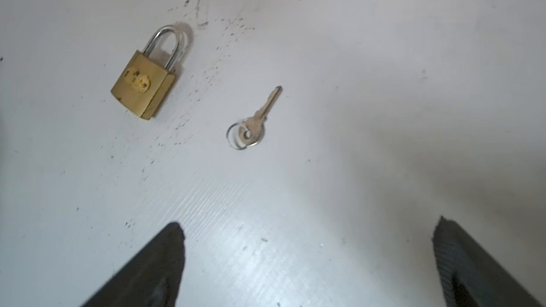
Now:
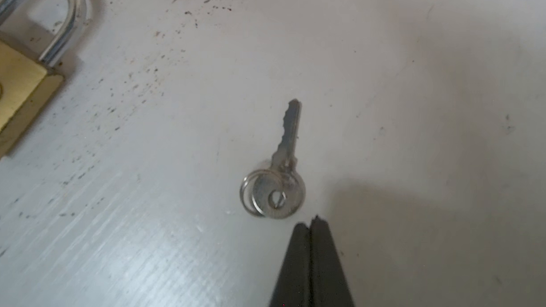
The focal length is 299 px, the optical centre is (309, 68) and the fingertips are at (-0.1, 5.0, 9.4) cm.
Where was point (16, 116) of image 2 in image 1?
[156, 95]
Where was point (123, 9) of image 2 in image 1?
[202, 38]
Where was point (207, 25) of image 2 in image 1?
[242, 39]
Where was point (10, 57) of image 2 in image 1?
[153, 68]
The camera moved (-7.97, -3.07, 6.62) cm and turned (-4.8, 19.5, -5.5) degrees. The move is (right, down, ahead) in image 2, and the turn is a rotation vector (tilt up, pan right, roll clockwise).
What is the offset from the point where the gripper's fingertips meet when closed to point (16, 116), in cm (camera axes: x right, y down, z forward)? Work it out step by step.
Match in image 1: (156, 95)
Lens distortion: small
Without the rotation = (156, 95) rotated by (4.8, -19.5, 5.5) degrees = (-8, 49)
Shift in y = 49 - 116 = -67 px
Pixels from centre = 49 - 68 = -19 px
Depth = (focal length * move down - pixels from centre * move ahead) / shift = (299 * (-3.07) - (-19) * 6.62) / (-67) = (-917.93 - (-125.78)) / (-67) = -792.15 / (-67) = 11.8 cm
Right of the camera = (x - centre x) * depth / focal length = (16 - 309) * 11.8 / 299 = -11.6 cm
Down from the camera = (y - centre y) * depth / focal length = (116 - 68) * 11.8 / 299 = 1.9 cm
Offset = (right, down, depth) - fingertips = (-11.6, 1.9, 11.8) - (-0.1, 5.0, 9.4) = (-11.5, -3.1, 2.4) cm
Would the fingertips close on that exact spot? no
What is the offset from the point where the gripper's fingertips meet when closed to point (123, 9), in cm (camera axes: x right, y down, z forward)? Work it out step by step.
Match in image 1: (202, 38)
Lens distortion: small
Without the rotation = (202, 38) rotated by (4.8, -19.5, 5.5) degrees = (68, -15)
Shift in x = 68 - 123 = -55 px
Pixels from centre = 68 - 309 = -241 px
Depth = (focal length * move right - pixels from centre * move ahead) / shift = (299 * (-7.97) - (-241) * 6.62) / (-55) = (-2383.03 - (-1595.42)) / (-55) = -787.61 / (-55) = 14.3 cm
Right of the camera ~ -9.0 cm
Down from the camera ~ -2.6 cm
Offset = (right, down, depth) - fingertips = (-9.0, -2.6, 14.3) - (-0.1, 5.0, 9.4) = (-8.9, -7.6, 4.9) cm
Would the fingertips close on that exact spot? no
